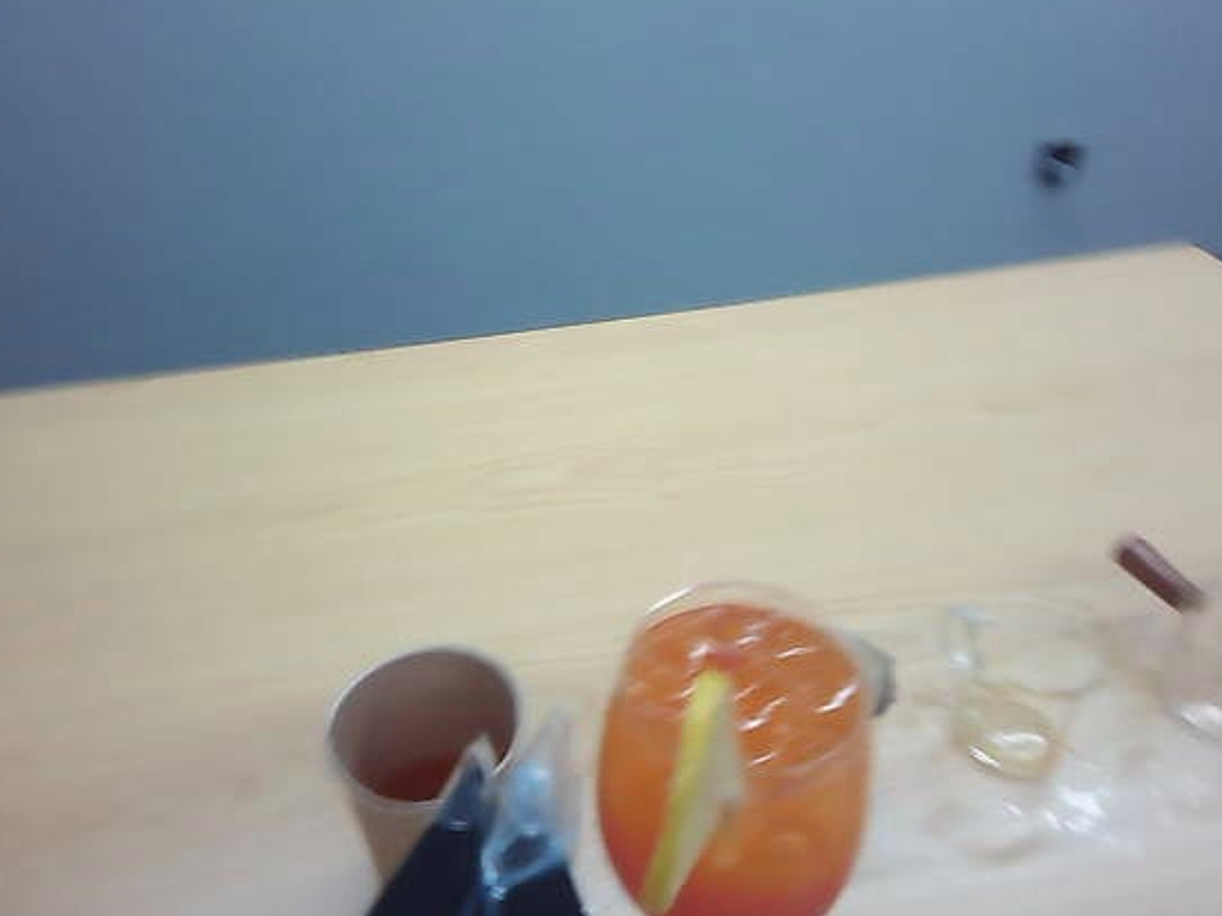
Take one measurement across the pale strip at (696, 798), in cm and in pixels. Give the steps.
Actual span ≈ 1.8 cm
Opposite edges: (668, 791), (735, 808)
Apparent span = √((735 − 668)² + (808 − 791)²) = 69 px
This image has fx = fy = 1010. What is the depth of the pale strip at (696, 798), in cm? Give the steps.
Depth = focal length × actual span / apparent span = 1010 × 1.8 / 69 = 26.3 cm
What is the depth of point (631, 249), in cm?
195.8
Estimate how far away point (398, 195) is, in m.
1.768
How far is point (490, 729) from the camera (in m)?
0.417
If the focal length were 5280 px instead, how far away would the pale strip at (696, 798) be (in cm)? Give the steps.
Depth = focal length × actual span / apparent span = 5280 × 1.8 / 69 = 137.7 cm
